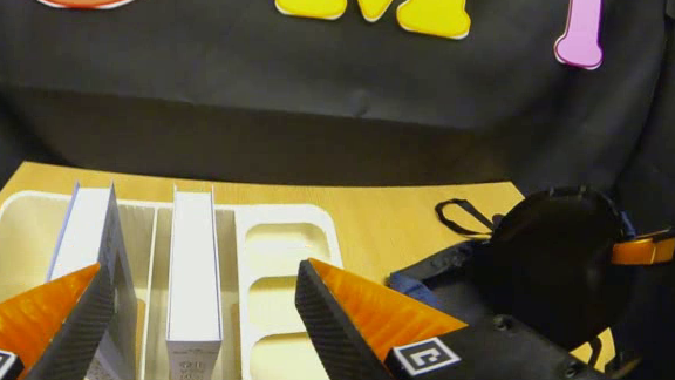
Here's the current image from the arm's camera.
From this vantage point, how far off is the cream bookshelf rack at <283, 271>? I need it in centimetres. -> 32.7
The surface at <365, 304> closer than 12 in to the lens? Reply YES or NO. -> YES.
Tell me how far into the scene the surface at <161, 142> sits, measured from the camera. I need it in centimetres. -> 56.9
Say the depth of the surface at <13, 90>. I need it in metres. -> 0.410
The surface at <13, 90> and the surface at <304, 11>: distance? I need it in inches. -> 19.8
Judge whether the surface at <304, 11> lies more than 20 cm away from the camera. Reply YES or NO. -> YES.
